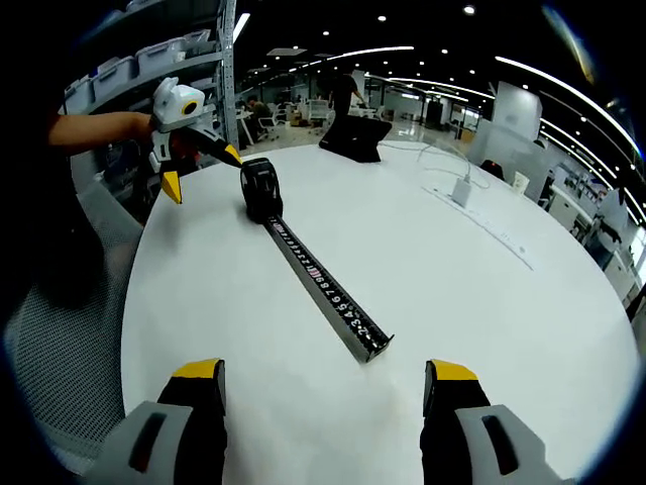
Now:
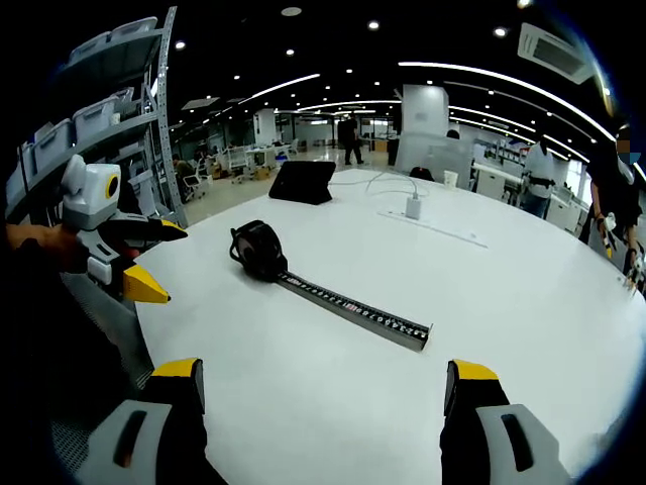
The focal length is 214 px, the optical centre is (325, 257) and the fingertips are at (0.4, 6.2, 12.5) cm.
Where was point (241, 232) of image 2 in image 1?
[244, 166]
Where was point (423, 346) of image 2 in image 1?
[370, 358]
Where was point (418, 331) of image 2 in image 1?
[373, 336]
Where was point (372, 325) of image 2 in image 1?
[325, 303]
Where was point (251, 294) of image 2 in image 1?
[236, 229]
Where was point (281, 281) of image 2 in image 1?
[268, 224]
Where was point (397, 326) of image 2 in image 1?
[350, 317]
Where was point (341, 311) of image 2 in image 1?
[303, 273]
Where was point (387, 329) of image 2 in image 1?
[338, 316]
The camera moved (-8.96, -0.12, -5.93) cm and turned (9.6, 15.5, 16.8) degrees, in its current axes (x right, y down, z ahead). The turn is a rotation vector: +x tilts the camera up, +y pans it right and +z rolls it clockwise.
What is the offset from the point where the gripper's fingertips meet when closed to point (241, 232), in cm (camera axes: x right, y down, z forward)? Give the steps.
In image 1: (244, 166)
Lens distortion: too large to triangulate
Depth ≈ 30.6 cm
Right of the camera ≈ -12.8 cm
Down from the camera ≈ -3.7 cm
From the fingertips = (right, down, depth) − fingertips = (-12.8, -3.7, 30.6) − (0.4, 6.2, 12.5) = (-13.2, -9.9, 18.1) cm
Would closing now pinch that exact spot? no
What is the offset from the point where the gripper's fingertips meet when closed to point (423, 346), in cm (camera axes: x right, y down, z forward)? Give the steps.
In image 1: (370, 358)
Lens distortion: too large to triangulate
Depth ≈ 20.8 cm
Right of the camera ≈ 10.9 cm
Down from the camera ≈ 10.0 cm
From the fingertips = (right, down, depth) − fingertips = (10.9, 10.0, 20.8) − (0.4, 6.2, 12.5) = (10.5, 3.8, 8.3) cm
Would closing now pinch that exact spot? no
